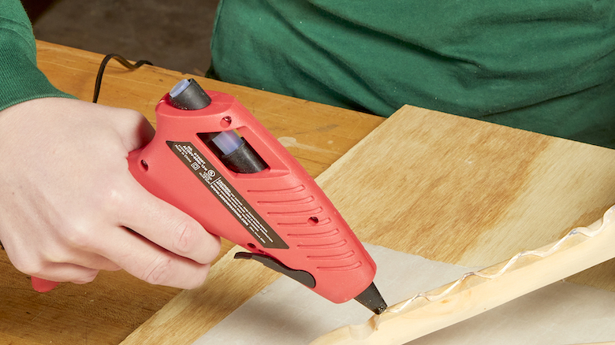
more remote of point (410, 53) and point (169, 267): point (410, 53)
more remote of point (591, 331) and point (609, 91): point (609, 91)
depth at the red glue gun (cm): 64
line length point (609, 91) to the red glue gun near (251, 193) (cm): 39
